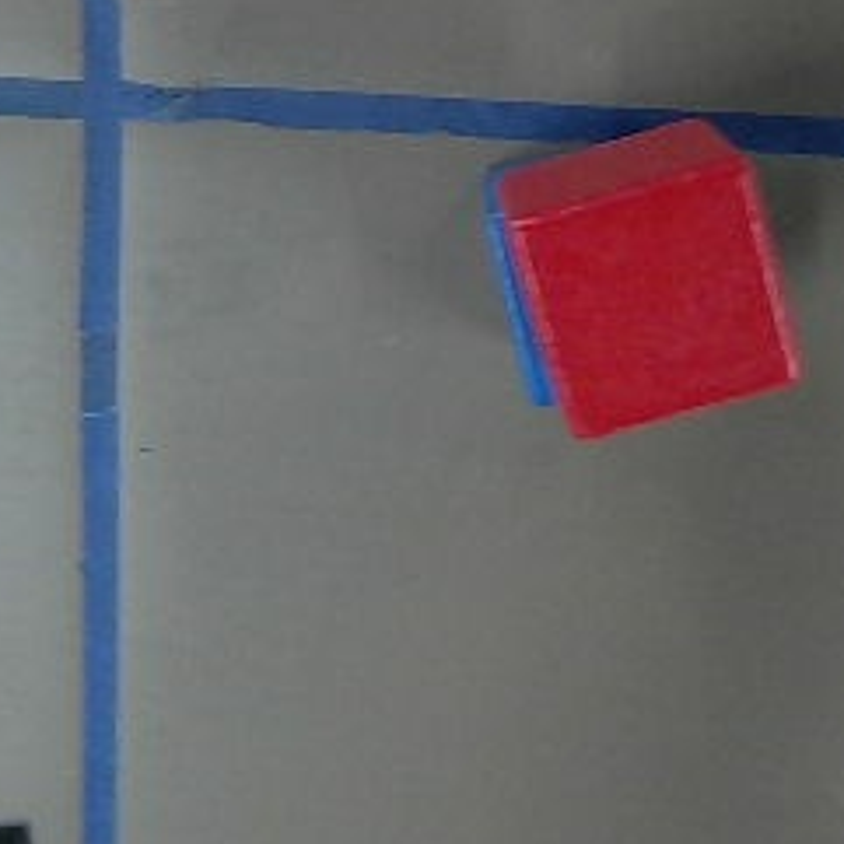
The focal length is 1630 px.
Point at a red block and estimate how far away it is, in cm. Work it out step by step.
Position in the image: (646, 264)
Endpoints: (526, 309), (773, 243)
Span in pixels = √((773 − 526)² + (309 − 243)²) = 256 px
Physical span ≈ 5.1 cm
Depth = focal length × physical span / span in pixels = 1630 × 5.1 / 256 = 32.5 cm
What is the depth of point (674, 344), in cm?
32.9
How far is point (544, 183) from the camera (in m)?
0.359
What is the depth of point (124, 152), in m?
0.418
